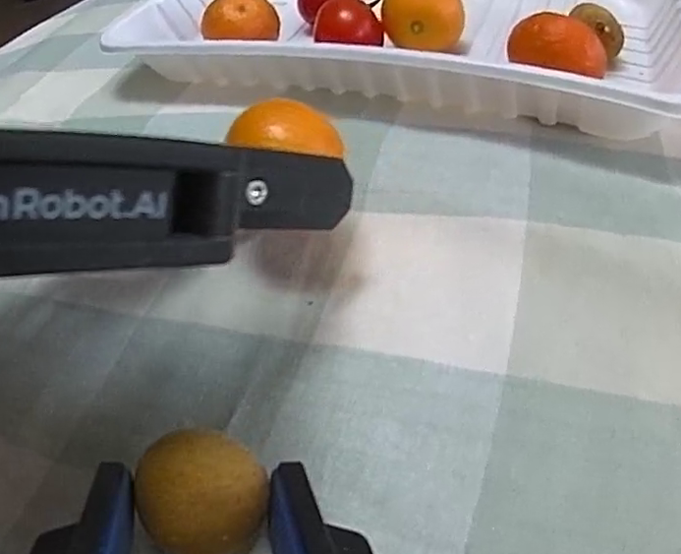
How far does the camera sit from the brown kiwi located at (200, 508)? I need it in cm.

~10.7 centimetres

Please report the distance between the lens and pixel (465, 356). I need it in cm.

~15.0 centimetres

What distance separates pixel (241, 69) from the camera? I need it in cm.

~25.5 centimetres

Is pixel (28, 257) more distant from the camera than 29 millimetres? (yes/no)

Yes

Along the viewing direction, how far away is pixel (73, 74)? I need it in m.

~0.318 metres

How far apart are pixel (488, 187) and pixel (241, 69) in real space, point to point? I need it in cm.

~12.6 centimetres

